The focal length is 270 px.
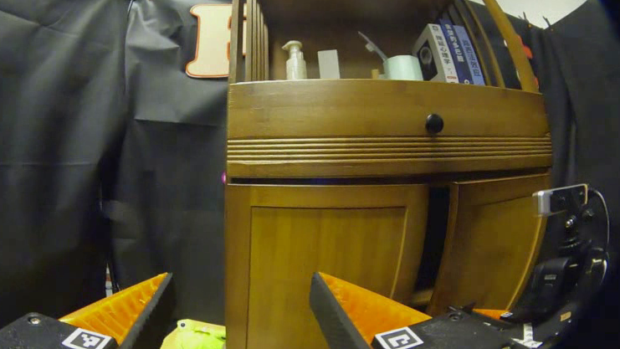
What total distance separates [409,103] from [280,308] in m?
0.355

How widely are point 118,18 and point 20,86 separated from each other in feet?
1.553

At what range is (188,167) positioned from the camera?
656 mm

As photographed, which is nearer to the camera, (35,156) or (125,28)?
(35,156)

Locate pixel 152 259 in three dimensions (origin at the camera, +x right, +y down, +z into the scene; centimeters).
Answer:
(-40.5, 27.3, 59.9)

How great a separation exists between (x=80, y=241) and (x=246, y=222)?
0.440 m

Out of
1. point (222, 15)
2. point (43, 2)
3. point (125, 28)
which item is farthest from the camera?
point (222, 15)

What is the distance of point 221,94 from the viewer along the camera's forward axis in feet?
2.313

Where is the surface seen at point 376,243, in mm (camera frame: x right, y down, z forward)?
(90, 100, 331)

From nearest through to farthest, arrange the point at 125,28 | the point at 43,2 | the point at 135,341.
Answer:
1. the point at 135,341
2. the point at 43,2
3. the point at 125,28

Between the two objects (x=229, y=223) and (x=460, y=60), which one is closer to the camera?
(x=229, y=223)

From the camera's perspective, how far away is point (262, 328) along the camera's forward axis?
0.340 m

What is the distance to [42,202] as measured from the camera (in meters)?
0.319

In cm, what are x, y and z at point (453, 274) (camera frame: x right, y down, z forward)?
(22.5, 16.9, 33.5)

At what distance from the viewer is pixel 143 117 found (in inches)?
23.51

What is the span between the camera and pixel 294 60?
0.564 m

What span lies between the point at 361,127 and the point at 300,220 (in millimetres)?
149

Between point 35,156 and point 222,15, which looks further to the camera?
point 222,15

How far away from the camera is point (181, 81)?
2.275 feet

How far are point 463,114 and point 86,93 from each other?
2.479 feet

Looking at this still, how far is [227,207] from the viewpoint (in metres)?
0.325

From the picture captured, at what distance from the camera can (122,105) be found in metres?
0.549

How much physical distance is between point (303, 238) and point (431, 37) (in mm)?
601
